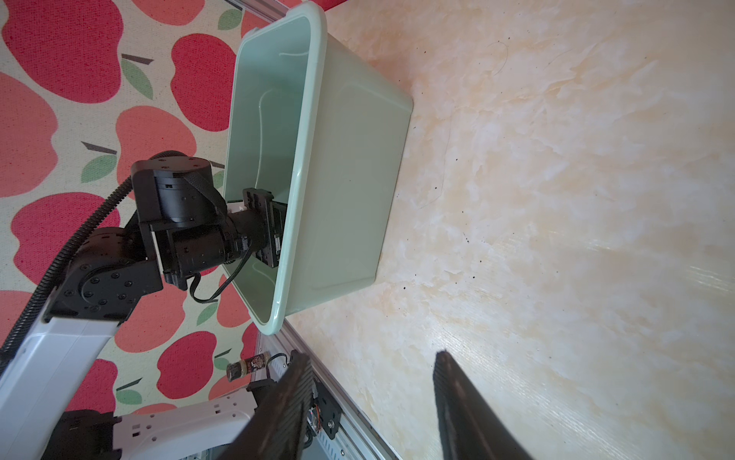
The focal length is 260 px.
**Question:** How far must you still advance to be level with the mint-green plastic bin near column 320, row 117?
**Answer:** 22.9 centimeters

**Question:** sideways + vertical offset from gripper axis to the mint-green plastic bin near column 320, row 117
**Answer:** Left: 5.1 centimeters, up: 5.5 centimeters

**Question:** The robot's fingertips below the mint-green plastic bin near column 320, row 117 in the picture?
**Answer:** Yes

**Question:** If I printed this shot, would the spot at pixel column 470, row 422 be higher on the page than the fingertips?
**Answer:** No

